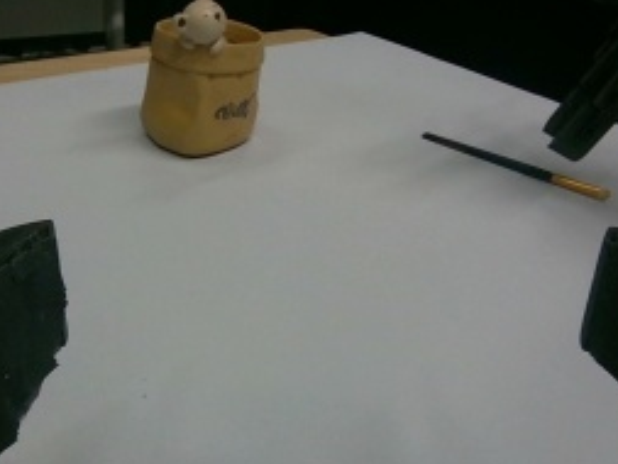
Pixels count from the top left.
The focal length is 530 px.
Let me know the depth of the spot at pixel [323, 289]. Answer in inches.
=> 10.8 in, roughly.
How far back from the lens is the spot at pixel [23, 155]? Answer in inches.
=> Its depth is about 13.0 in.
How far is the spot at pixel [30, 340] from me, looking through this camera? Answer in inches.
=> Estimated at 3.0 in.
